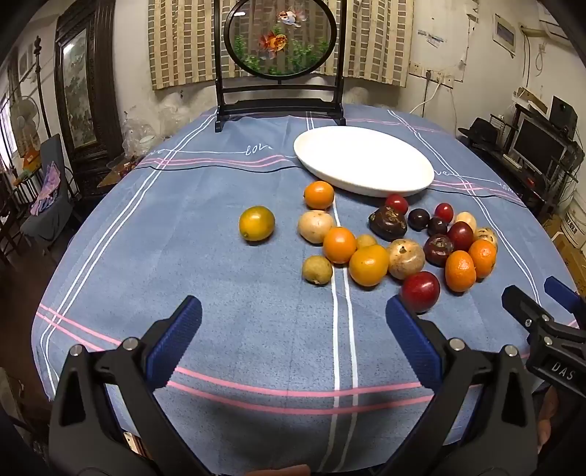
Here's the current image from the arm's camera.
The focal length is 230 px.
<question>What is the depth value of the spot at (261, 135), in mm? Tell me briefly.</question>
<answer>475 millimetres from the camera.</answer>
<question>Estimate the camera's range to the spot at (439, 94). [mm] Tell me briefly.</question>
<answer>Maybe 982 millimetres.</answer>
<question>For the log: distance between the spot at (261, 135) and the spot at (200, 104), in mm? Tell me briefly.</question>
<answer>Estimated: 962 millimetres.</answer>
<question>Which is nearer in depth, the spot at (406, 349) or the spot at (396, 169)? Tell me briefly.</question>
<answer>the spot at (406, 349)</answer>
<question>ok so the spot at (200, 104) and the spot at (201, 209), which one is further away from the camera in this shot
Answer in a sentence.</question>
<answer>The spot at (200, 104) is deeper.</answer>
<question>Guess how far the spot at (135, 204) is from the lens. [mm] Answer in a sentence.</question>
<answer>It's roughly 296 millimetres from the lens.</answer>
